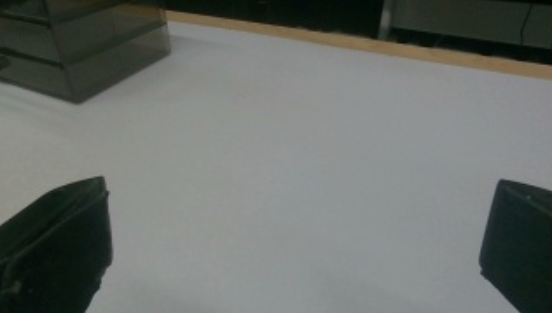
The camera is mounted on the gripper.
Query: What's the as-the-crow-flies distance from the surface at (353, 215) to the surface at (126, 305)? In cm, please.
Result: 13.1 cm
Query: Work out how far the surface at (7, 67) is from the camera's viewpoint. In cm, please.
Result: 34.5 cm
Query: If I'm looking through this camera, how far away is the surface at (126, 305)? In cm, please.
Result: 17.2 cm
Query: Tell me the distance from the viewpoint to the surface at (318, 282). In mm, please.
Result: 186 mm
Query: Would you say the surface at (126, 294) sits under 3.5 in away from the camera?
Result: no
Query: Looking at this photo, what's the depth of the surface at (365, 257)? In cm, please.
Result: 19.9 cm
